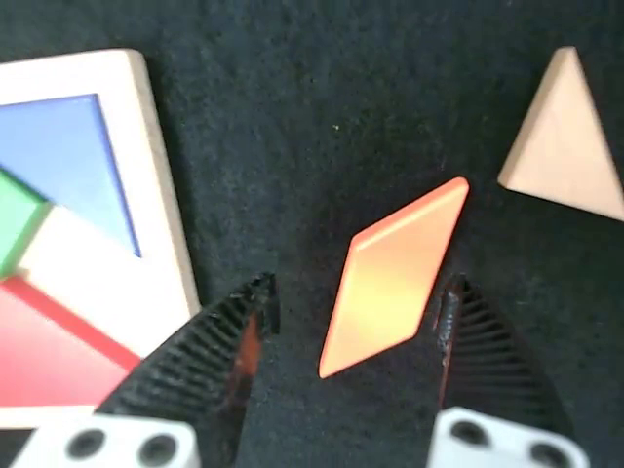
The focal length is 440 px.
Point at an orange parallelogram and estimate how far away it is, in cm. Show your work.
Position in the image: (395, 255)
Edges: (346, 261), (430, 291)
Size in pixels = √((430 - 346)² + (291 - 261)²) = 89 px
Actual size ≈ 2.6 cm
Depth = focal length × actual size / size in pixels = 440 × 2.6 / 89 = 12.9 cm
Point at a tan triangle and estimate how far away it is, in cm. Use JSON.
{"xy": [560, 161], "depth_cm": 11.2}
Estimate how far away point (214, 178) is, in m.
0.130
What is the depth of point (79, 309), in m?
0.148
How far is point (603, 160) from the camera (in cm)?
11.2
